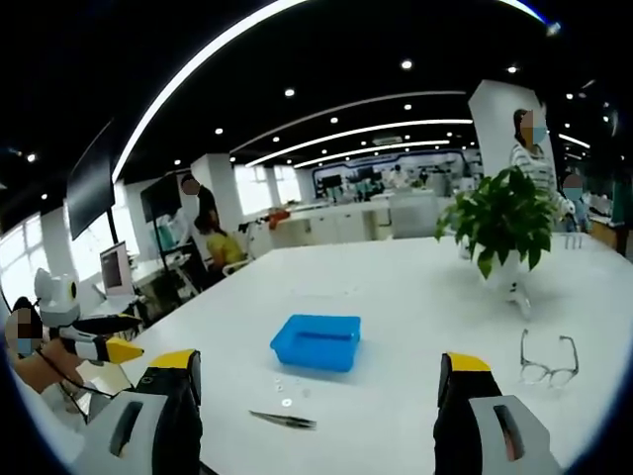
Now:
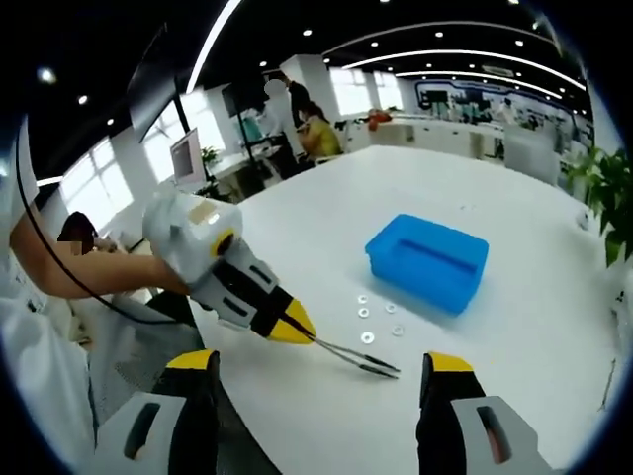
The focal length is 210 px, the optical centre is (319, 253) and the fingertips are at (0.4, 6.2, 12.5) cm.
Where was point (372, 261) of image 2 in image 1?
[277, 353]
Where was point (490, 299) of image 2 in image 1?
[372, 354]
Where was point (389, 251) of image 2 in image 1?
[289, 343]
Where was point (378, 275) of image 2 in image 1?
[284, 361]
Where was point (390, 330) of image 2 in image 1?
[300, 394]
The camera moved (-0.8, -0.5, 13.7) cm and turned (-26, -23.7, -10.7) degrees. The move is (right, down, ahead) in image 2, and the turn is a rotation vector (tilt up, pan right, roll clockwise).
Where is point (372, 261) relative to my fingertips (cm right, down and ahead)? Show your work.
Same point in image 1: (277, 353)
Lens distortion: too large to triangulate
Depth: about 30.5 cm
Right of the camera: about 7.9 cm
Down from the camera: about 1.3 cm
Offset = (right, down, depth) - fingertips = (7.9, 1.3, 30.5) - (0.4, 6.2, 12.5) = (7.5, -4.9, 18.0) cm
If I closed now, would that point be between the fingertips? no
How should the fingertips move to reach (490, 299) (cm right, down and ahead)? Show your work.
Same point in image 1: (372, 354)
Lens distortion: too large to triangulate
Depth: about 22.6 cm
Right of the camera: about 25.0 cm
Down from the camera: about 6.8 cm
Offset = (right, down, depth) - fingertips = (25.0, 6.8, 22.6) - (0.4, 6.2, 12.5) = (24.6, 0.6, 10.1) cm
If I closed now, would that point be between the fingertips? no
